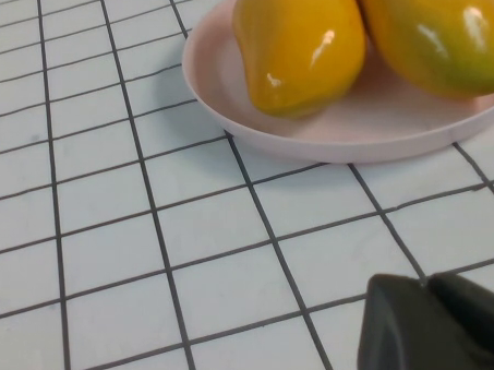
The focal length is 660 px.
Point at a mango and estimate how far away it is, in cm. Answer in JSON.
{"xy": [299, 31], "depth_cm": 31.2}
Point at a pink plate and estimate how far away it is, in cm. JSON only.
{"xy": [398, 121], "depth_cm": 32.8}
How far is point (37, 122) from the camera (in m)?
0.399
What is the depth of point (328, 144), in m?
0.300
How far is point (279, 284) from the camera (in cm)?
27.4
